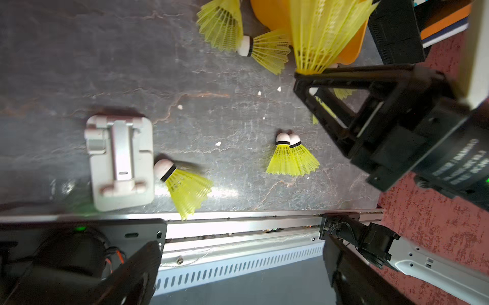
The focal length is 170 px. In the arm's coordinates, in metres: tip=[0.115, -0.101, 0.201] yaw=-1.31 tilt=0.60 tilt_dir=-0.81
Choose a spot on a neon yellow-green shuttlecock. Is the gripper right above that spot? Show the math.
Neon yellow-green shuttlecock: pixel (282, 165)
Going straight down, the gripper lands at: (179, 168)
Error right in the picture ≈ 0.177 m
Error up in the picture ≈ -0.018 m
Picture right, in the arm's axes = (cos(yaw), sin(yaw)) = (cos(-1.31), sin(-1.31)) = (0.258, -0.966)
Picture up, in the arm's axes = (-sin(yaw), cos(yaw)) = (0.966, 0.258)
Move = error right × picture right + error up × picture up = 0.177 × (0.258, -0.966) + (-0.018) × (0.966, 0.258) = (0.028, -0.176) m
Target = tip + move = (0.115, -0.101) + (0.028, -0.176) = (0.143, -0.277) m
Length of the move = √(0.028² + (-0.176)²) = 0.178 m
Lined up (within 0.02 m)? 0.178 ≥ 0.02, so no
